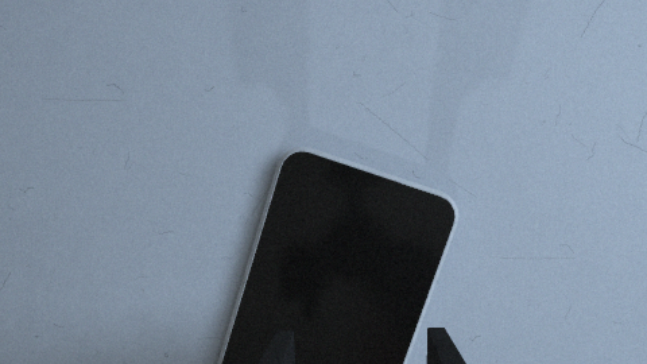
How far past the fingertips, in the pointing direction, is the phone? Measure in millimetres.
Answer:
34 mm.
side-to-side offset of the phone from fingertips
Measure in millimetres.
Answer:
7 mm to the left.
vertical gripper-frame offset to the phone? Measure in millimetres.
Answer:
3 mm up.
